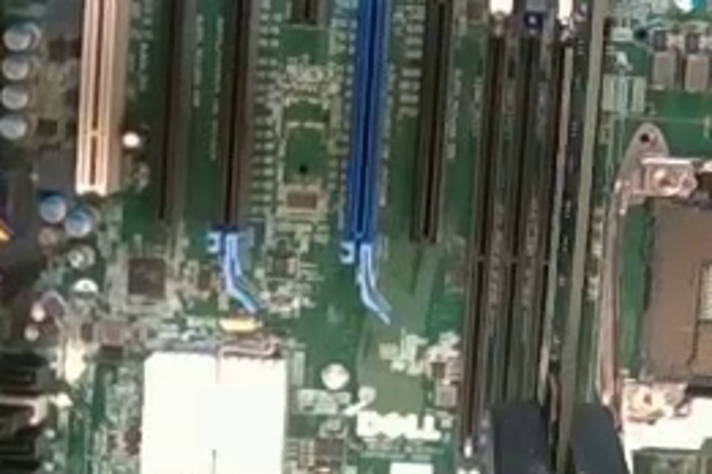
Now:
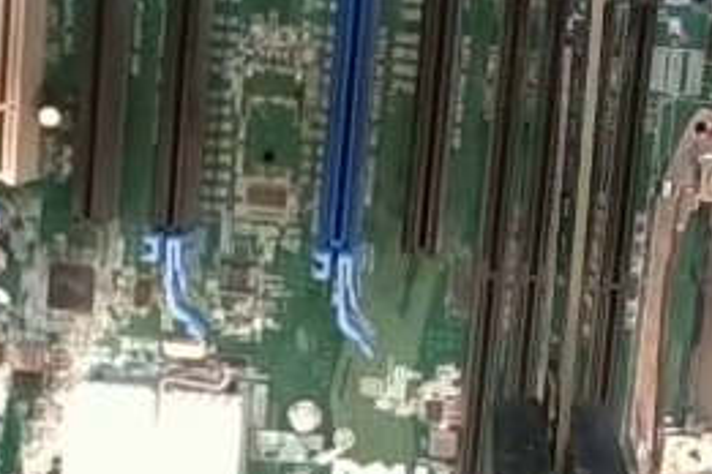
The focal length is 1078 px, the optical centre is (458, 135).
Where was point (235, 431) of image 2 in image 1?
[280, 389]
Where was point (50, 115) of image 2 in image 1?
[132, 139]
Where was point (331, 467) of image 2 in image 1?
[357, 417]
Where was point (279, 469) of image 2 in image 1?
[315, 420]
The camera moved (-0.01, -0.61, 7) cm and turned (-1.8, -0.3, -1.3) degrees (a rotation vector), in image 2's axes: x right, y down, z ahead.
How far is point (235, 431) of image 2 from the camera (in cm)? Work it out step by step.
Match in image 1: (280, 389)
Lens distortion: small
Corrected for the turn = (280, 389) rotated by (1.8, 0.3, 1.3) degrees = (282, 349)
Disparity in y = 349 − 431 = -82 px
Pixels from centre = 349 − 135 = 214 px
Depth = (focal length × move down − pixels from centre × move ahead) / disparity = (1078 × (-0.61) − 214 × 7) / (-82) = (-657.58 − 1498) / (-82) = -2155.58 / (-82) = 26.3 cm
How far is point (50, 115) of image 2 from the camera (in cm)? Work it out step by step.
Match in image 1: (132, 139)
Lens distortion: small
Corrected for the turn = (132, 139) rotated by (1.8, 0.3, 1.3) degrees = (138, 98)
Disparity in x = 138 − 50 = 88 px
Pixels from centre = 138 − 458 = -320 px
Depth = (focal length × move right − pixels from centre × move ahead) / disparity = (1078 × (-0.01) − (-320) × 7) / 88 = (-10.78 − (-2240)) / 88 = 2229.22 / 88 = 25.3 cm
